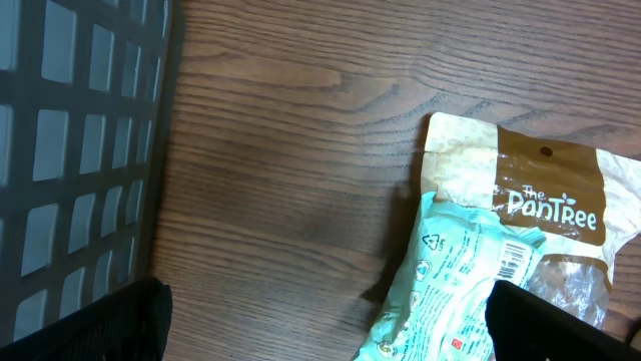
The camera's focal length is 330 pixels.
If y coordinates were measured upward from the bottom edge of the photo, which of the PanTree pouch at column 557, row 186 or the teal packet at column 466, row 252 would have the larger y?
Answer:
the PanTree pouch
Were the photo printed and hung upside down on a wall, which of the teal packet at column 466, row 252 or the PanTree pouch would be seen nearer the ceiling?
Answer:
the teal packet
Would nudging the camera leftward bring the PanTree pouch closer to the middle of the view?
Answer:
no
